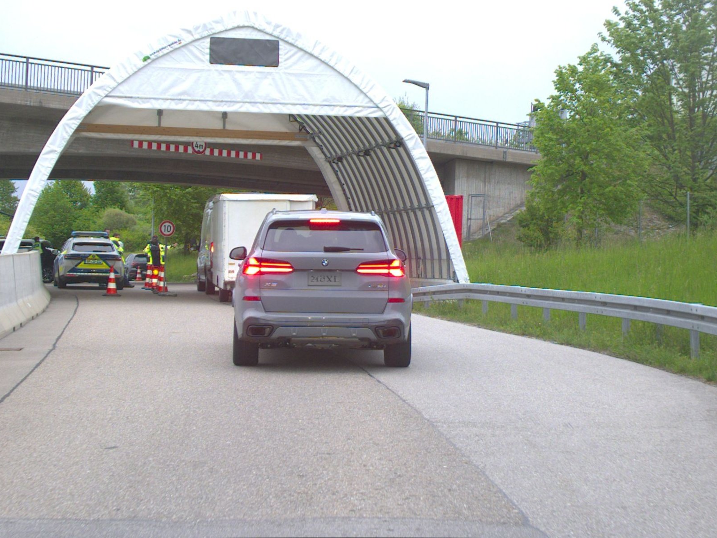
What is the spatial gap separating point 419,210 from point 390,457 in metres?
29.2

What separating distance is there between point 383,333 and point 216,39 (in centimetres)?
2022

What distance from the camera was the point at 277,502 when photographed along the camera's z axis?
28.8 ft

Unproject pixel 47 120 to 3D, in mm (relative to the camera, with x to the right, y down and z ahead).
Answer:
(-11000, -5203, 54100)

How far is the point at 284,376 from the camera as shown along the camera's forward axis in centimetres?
1631

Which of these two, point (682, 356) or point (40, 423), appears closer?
point (40, 423)

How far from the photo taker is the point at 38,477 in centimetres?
950

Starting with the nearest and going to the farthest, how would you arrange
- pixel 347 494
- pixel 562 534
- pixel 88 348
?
pixel 562 534 → pixel 347 494 → pixel 88 348

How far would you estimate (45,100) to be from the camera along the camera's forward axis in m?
51.8

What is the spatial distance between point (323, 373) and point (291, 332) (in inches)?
40.1

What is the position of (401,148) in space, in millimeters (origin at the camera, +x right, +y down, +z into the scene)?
(1096, -3045, 39003)

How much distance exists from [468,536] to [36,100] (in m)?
45.7

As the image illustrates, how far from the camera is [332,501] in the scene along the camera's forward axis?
875 centimetres

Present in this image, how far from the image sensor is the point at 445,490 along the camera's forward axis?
918 centimetres

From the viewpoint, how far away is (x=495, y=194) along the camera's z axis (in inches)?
2621

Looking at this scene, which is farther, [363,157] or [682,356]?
[363,157]

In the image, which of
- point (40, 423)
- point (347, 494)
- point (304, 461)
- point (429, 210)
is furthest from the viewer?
point (429, 210)

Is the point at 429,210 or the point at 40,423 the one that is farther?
the point at 429,210

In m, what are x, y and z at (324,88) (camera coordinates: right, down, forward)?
(-0.79, -4.14, 35.57)

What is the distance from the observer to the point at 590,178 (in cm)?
4694

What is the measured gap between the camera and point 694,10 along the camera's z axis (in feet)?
169

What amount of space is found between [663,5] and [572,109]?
7634 millimetres

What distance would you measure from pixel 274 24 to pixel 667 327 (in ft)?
58.1
